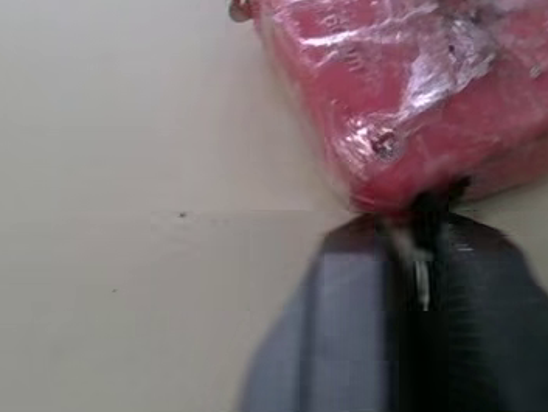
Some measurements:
**Question:** What depth does the camera see the tape measure at [435, 62] at? Give it in inches.
**Answer:** 3.6 in

**Question:** The spot at pixel [45, 305] — depth? Give it in inches.
**Answer:** 3.7 in

**Question:** is the camera less than 6.7 in away from the spot at pixel [270, 218]
Reply YES or NO.
**Answer:** YES

**Question:** Between the tape measure at [435, 62] and the spot at pixel [45, 305], how far is it? Give it in inches.
**Answer:** 2.7 in

